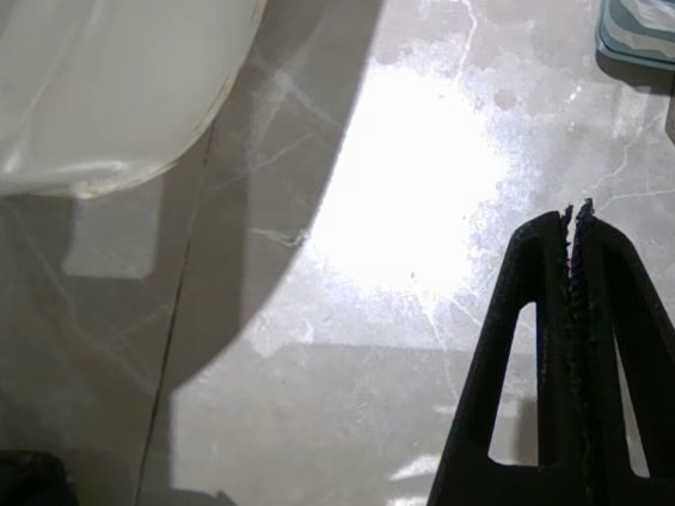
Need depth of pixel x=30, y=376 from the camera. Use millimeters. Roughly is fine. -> approx. 656 mm
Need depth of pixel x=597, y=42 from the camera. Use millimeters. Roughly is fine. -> approx. 559 mm
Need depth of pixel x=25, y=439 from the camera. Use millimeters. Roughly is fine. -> approx. 654 mm
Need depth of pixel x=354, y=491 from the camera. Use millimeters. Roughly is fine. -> approx. 601 mm
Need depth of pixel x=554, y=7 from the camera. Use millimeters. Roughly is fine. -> approx. 582 mm
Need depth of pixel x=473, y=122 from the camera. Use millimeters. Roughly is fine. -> approx. 591 mm
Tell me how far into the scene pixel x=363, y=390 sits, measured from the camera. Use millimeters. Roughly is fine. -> approx. 603 mm
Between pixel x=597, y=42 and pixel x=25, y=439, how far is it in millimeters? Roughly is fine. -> approx. 548 mm
